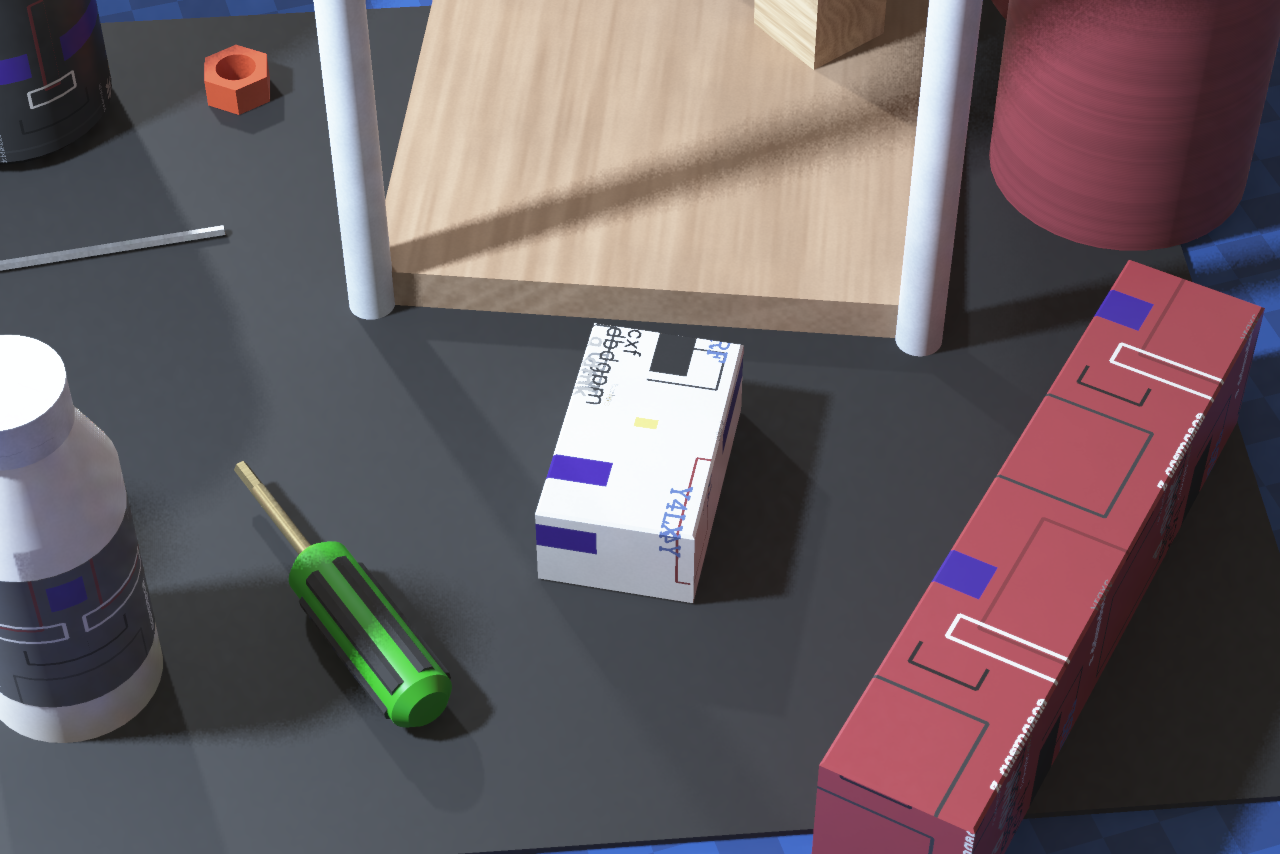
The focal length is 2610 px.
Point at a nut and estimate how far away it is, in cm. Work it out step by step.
Position in the image: (237, 79)
Endpoints: (204, 80), (269, 80)
Size in pixels = 269 - 204 = 65 px
Real size ≈ 2.0 cm
Depth = focal length × real size / size in pixels = 2610 × 2.0 / 65 = 80.3 cm
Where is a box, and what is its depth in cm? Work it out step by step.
Position in the image: (640, 463)
Endpoints: (558, 441), (722, 481)
Size in pixels = √((722 - 558)² + (481 - 441)²) = 169 px
Real size ≈ 4.5 cm
Depth = focal length × real size / size in pixels = 2610 × 4.5 / 169 = 69.5 cm
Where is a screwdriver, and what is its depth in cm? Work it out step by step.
Position in the image: (361, 622)
Endpoints: (307, 613), (366, 568)
Size in pixels = √((366 - 307)² + (613 - 568)²) = 74 px
Real size ≈ 1.9 cm
Depth = focal length × real size / size in pixels = 2610 × 1.9 / 74 = 67.0 cm
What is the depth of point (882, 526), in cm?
70.0
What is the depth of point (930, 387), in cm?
73.4
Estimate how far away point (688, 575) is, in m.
0.673
